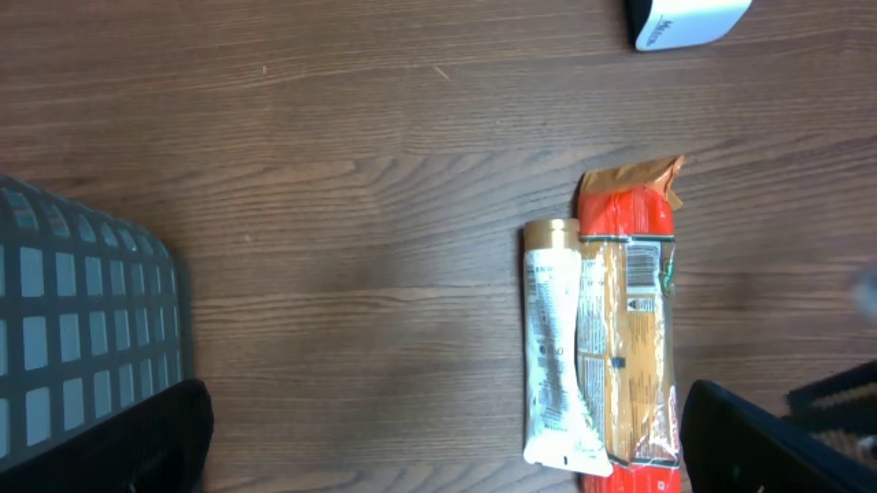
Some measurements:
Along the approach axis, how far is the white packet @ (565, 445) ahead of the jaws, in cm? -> Around 18.2 cm to go.
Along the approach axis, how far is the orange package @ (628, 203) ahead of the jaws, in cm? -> Around 27.7 cm to go.
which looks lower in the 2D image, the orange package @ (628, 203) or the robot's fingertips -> The robot's fingertips are lower in the 2D image.
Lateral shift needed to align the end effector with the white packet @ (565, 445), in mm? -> Close to 102 mm to the right.
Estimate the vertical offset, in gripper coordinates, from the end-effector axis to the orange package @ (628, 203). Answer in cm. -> You'd move 5.7 cm down.
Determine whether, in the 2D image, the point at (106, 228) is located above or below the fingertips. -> In the 2D image, the point at (106, 228) is above the fingertips.
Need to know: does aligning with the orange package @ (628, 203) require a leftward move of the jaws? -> no
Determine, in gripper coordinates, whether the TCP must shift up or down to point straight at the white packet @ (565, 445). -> It's down in the gripper's frame.
